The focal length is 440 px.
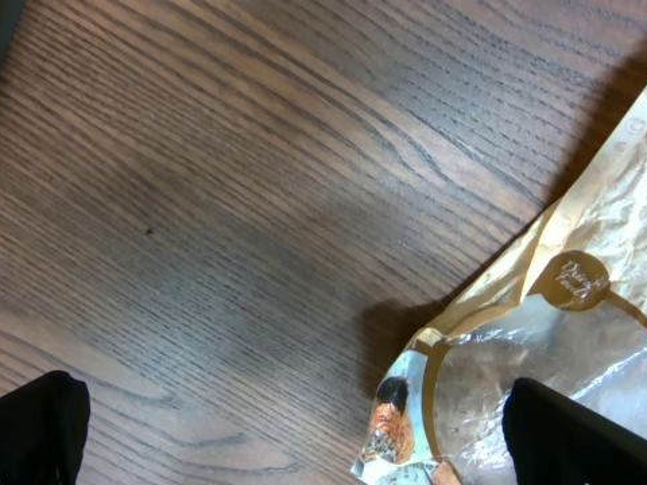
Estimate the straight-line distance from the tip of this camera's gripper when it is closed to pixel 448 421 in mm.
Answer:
97

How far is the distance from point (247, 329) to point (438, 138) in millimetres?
117

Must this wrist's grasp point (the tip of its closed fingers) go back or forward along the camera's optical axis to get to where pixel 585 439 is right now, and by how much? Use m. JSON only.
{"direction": "back", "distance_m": 0.021}

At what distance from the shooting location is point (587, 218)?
0.17 metres

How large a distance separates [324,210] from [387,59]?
6.4cm

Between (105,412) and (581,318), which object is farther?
(105,412)

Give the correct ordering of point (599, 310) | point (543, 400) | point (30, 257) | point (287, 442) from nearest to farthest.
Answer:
point (543, 400)
point (599, 310)
point (30, 257)
point (287, 442)

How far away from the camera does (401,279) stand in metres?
0.19

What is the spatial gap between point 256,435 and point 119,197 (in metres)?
0.13

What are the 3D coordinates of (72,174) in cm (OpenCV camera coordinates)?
(-10.9, -2.9, 18.1)

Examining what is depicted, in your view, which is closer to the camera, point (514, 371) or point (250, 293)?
point (514, 371)

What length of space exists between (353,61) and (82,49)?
4.31 inches

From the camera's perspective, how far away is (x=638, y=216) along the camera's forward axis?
0.16 meters

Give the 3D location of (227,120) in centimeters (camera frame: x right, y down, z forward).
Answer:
(-4.0, -5.0, 17.7)

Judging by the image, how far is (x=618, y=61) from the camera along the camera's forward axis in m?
0.17

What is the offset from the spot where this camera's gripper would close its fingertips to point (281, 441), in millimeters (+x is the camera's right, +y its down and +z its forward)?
(-13, 63, 117)

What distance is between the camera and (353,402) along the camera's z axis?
8.14 inches

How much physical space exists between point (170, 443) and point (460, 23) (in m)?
0.23

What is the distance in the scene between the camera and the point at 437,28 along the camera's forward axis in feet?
0.56

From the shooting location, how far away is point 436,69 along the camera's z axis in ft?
0.57

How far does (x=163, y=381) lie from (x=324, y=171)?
0.409 ft

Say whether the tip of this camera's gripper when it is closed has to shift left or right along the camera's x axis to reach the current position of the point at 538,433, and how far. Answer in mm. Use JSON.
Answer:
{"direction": "right", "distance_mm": 49}

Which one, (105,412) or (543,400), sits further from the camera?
(105,412)

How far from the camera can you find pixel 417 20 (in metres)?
0.17

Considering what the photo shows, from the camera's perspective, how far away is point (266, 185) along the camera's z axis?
0.18 metres

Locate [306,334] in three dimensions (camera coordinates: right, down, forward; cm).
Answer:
(-0.8, 4.2, 19.9)

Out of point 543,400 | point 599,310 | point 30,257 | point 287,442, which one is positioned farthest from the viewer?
point 287,442
